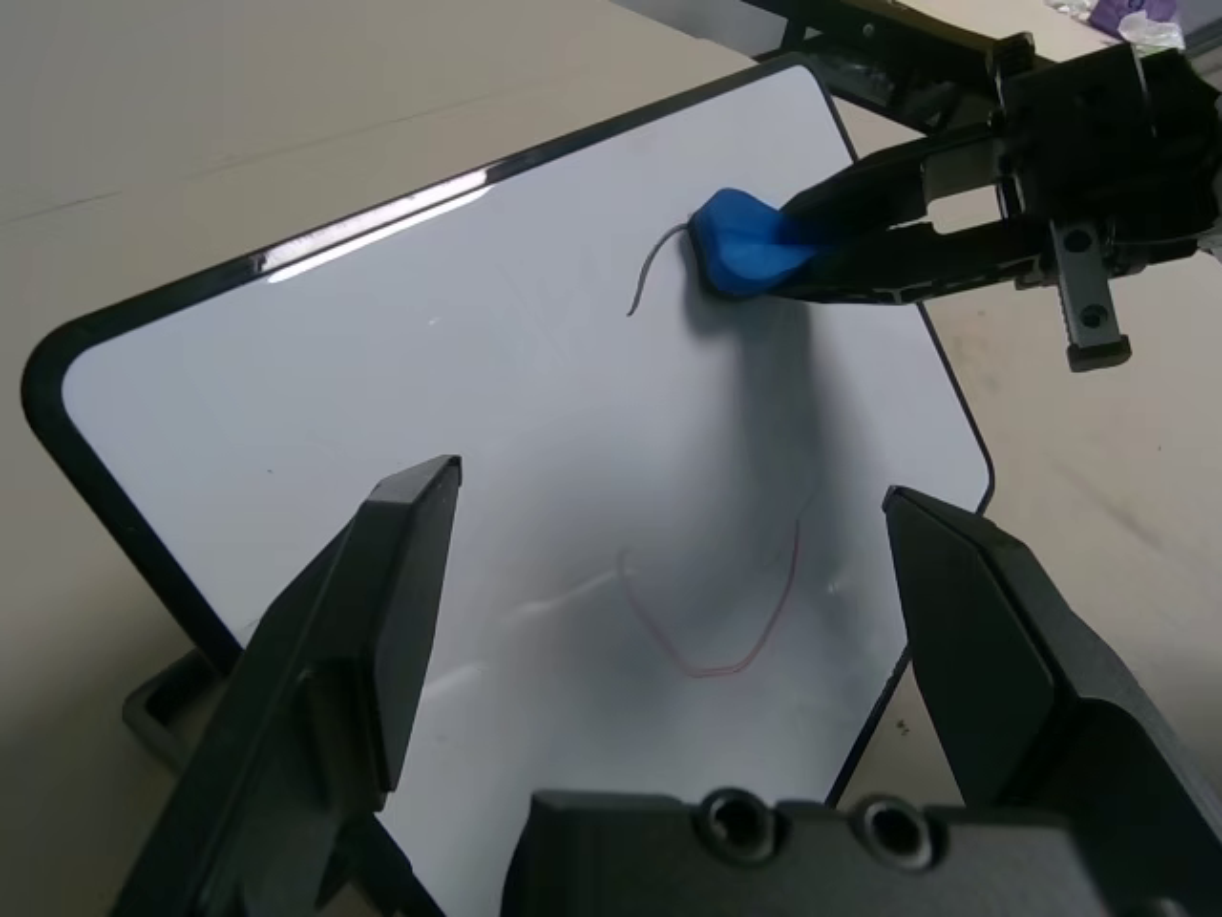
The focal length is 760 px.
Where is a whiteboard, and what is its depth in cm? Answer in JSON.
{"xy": [680, 467], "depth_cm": 19.6}
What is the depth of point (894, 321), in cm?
28.1
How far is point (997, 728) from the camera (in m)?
0.09
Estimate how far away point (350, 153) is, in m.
0.36
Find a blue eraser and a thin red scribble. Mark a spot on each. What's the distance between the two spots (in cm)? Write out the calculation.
Blue eraser: at (753, 247), depth ≈ 21.2 cm
Thin red scribble: at (659, 635), depth ≈ 18.6 cm
Offset in the image plane ≈ 10.7 cm
Depth offset = 21.2 - 18.6 = 2.6 cm
Distance = √(offset in the image plane² + depth offset²) = √(10.7² + 2.6²) = 11.0 cm
